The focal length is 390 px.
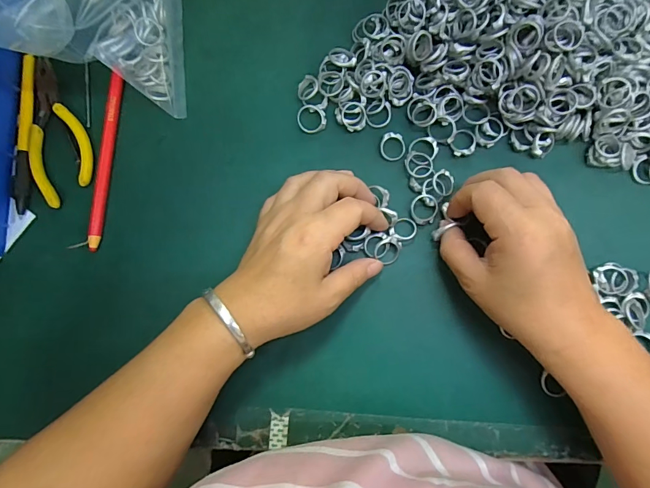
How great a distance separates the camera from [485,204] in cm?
24.3

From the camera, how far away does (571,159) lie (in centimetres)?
31.1

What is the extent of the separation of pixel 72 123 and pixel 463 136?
311 millimetres

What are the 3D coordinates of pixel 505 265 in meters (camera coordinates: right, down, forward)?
(0.109, 0.013, 0.235)

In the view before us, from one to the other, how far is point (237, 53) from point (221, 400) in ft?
0.914

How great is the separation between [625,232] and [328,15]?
0.970 ft

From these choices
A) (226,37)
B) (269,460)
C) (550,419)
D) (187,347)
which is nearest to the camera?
(269,460)

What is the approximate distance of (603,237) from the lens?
1.005 ft

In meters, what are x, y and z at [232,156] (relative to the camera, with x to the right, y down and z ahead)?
(-0.075, -0.071, 0.314)

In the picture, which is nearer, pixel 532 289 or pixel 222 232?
pixel 532 289

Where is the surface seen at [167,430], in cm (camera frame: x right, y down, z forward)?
(-8.8, 10.5, 22.0)

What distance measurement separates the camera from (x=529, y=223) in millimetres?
228

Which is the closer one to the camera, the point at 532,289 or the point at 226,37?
the point at 532,289

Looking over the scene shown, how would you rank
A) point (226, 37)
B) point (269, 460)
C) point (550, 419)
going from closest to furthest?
point (269, 460) < point (550, 419) < point (226, 37)

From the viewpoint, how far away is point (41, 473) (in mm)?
202

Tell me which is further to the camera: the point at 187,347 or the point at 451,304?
the point at 451,304

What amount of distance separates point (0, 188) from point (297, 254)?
242 mm

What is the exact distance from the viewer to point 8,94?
0.301 meters

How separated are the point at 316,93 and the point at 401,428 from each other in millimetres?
261

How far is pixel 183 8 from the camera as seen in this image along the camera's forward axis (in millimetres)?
330

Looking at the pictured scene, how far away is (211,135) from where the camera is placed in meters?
0.317

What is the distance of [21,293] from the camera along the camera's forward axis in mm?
300

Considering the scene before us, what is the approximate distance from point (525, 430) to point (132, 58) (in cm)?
40.8
